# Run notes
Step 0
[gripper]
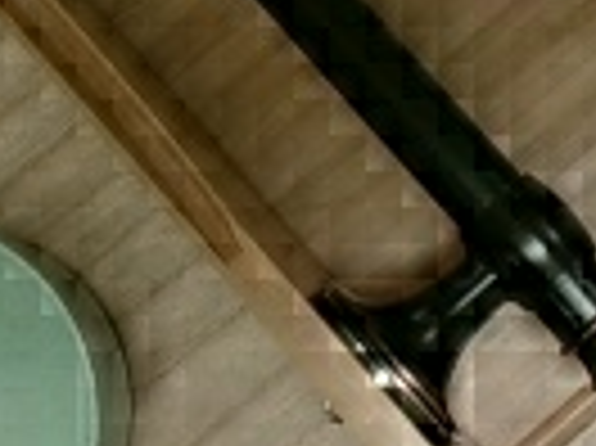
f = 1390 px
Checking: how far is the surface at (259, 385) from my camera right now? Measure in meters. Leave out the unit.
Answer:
0.421
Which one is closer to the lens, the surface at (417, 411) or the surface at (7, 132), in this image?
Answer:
surface at (417, 411)
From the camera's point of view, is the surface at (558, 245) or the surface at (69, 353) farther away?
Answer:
surface at (69, 353)
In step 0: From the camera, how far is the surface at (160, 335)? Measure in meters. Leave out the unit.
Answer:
0.426
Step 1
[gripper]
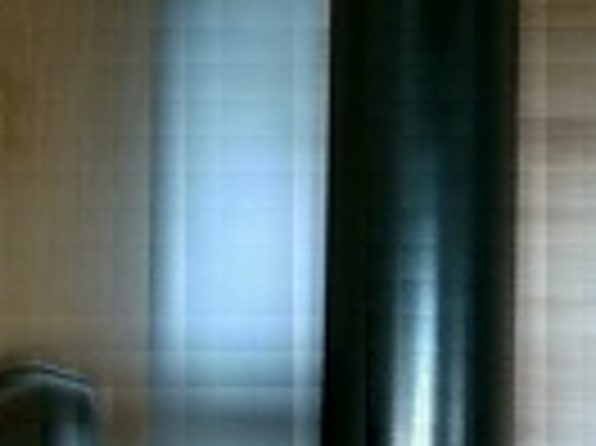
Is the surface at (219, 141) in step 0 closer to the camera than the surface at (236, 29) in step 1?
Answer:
no
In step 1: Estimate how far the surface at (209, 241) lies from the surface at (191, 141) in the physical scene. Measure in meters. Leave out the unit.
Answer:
0.017
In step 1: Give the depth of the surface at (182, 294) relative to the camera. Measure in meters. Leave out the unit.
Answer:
0.230
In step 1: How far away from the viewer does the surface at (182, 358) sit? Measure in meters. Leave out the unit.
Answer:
0.229
